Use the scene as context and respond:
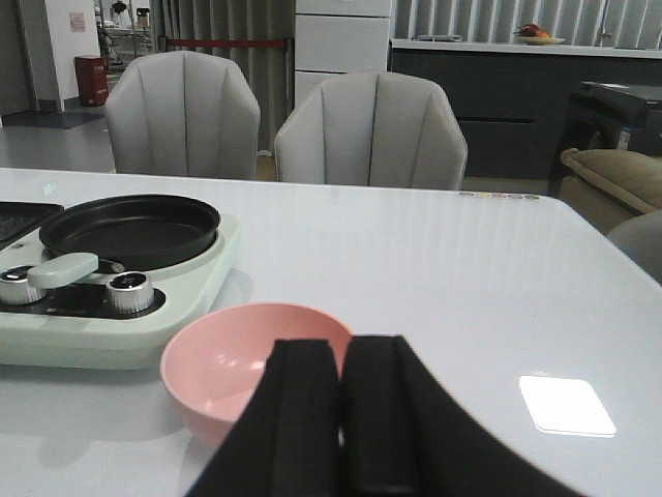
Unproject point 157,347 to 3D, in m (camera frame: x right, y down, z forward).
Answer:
(-0.124, 0.080, 0.372)

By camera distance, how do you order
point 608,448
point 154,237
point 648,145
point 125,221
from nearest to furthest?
point 608,448
point 154,237
point 125,221
point 648,145

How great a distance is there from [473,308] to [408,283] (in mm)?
79

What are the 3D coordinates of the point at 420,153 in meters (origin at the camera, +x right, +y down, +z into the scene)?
(0.233, -0.210, 1.291)

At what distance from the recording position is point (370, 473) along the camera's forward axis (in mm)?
76

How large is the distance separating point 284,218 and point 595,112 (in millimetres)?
1646

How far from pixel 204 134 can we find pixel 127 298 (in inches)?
58.09

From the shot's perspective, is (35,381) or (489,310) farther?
(489,310)

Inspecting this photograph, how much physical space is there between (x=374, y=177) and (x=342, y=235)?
69.2 cm

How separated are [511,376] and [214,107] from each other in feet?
5.027

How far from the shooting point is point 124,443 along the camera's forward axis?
34.5 centimetres

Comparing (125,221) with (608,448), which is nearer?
(608,448)

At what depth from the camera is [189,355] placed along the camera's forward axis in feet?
1.174

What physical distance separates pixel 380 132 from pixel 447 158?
21.1cm

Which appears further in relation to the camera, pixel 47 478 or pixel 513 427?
pixel 513 427

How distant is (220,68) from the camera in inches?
68.80

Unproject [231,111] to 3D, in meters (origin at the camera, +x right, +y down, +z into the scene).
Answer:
(-0.327, -0.421, 1.718)

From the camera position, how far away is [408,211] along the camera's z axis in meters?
0.798

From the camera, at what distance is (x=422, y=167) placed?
1.285 metres

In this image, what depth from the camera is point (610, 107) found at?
1820 mm

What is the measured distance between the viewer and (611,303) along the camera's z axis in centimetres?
54.6

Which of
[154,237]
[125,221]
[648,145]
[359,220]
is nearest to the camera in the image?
[154,237]

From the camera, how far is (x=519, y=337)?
481 mm
